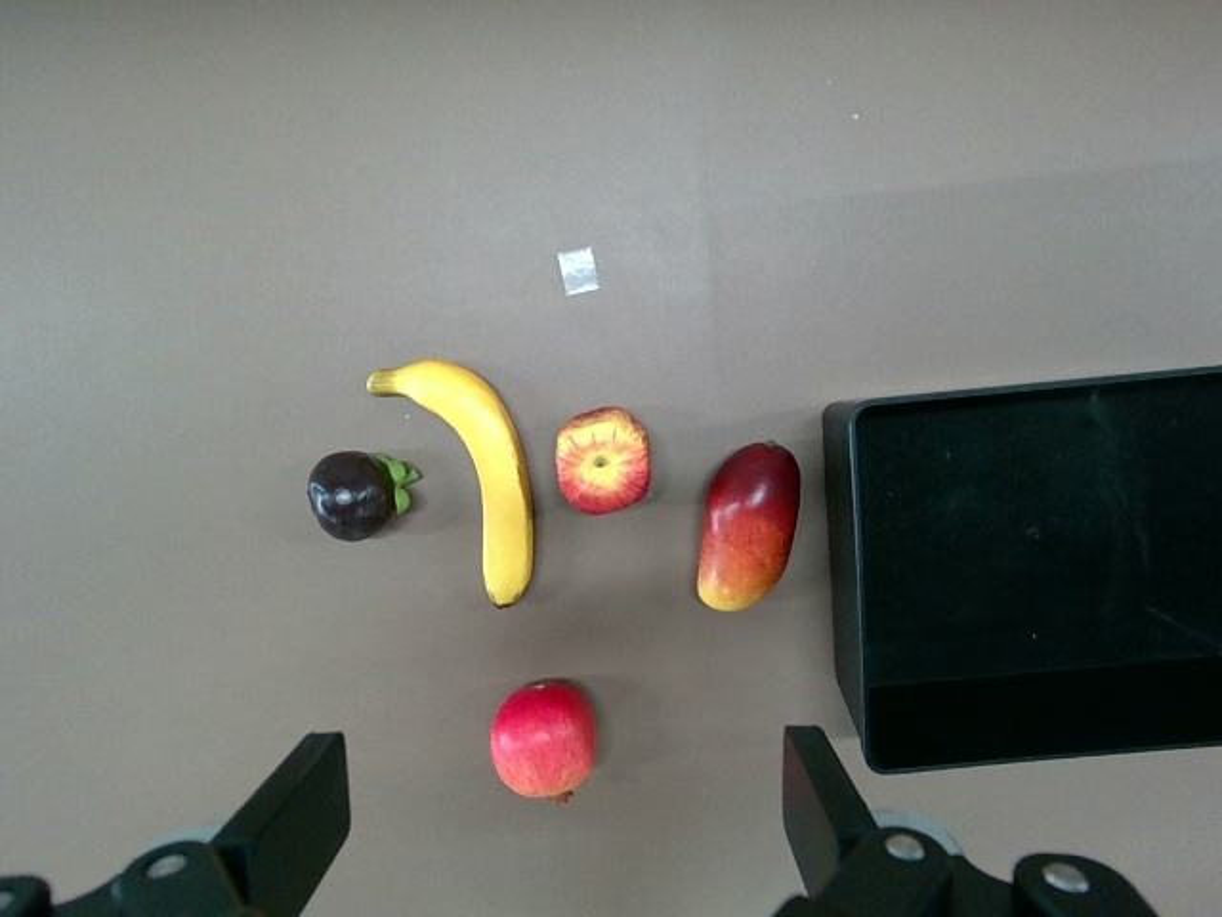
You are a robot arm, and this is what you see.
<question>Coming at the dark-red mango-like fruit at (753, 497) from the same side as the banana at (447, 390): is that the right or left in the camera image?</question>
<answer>left</answer>
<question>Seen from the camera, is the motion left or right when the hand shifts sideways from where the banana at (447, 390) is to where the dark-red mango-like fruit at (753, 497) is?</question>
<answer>right</answer>
